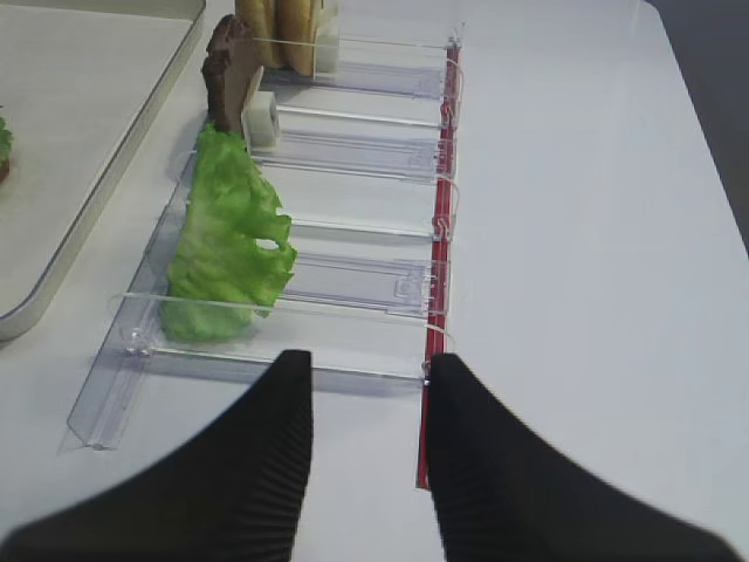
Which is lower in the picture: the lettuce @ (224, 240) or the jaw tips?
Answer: the jaw tips
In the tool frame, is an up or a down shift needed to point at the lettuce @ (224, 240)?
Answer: down
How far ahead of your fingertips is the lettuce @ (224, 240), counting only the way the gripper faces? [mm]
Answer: 177 millimeters
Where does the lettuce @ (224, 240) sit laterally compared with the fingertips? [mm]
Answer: 78 millimeters to the left
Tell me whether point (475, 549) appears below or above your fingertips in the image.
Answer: below
